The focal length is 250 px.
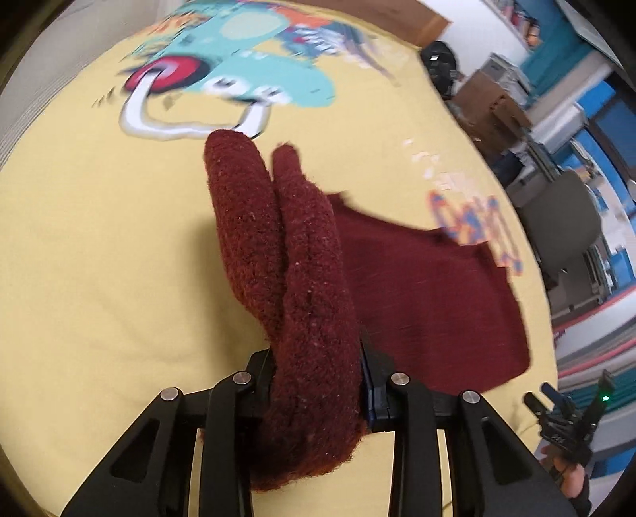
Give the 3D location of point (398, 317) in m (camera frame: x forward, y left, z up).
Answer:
(0.239, -0.079, -0.049)

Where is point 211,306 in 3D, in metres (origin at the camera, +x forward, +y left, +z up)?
(0.203, 0.097, -0.033)

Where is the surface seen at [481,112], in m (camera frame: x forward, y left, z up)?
(1.193, -1.149, 1.118)

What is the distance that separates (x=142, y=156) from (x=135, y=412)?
11.27 inches

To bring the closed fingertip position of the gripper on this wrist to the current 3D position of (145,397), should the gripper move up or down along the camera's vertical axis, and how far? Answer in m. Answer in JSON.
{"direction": "down", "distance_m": 0.073}

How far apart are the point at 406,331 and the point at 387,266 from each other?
72 millimetres

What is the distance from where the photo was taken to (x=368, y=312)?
227 millimetres

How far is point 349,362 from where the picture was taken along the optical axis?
0.258ft

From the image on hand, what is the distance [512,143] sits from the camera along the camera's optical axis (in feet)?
4.228

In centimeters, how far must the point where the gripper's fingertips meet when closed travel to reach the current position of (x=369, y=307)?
11.0

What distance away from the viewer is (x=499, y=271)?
1.123 ft

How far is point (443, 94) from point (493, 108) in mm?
387

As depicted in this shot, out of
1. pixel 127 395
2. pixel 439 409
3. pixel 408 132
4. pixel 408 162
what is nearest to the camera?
pixel 439 409

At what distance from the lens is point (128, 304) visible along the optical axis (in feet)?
0.557

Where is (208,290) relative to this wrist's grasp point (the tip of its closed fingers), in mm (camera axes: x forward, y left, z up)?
(76, 101, 15)

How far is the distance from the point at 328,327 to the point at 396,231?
0.263 meters

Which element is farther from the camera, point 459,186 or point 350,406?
point 459,186

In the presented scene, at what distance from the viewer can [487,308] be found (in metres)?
0.317

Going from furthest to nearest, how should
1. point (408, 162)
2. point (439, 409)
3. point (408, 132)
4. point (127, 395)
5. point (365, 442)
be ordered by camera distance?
point (408, 132) → point (408, 162) → point (365, 442) → point (127, 395) → point (439, 409)

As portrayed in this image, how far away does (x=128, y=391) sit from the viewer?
0.142 m

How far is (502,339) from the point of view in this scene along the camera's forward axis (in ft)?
0.984

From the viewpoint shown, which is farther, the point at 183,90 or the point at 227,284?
the point at 183,90

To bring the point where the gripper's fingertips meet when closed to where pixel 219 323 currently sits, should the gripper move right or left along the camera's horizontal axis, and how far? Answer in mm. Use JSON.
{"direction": "left", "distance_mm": 88}

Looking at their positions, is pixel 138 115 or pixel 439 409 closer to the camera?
pixel 439 409

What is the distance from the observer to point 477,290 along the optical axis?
1.053 ft

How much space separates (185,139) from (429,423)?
0.363 metres

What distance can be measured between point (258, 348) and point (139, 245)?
0.155 meters
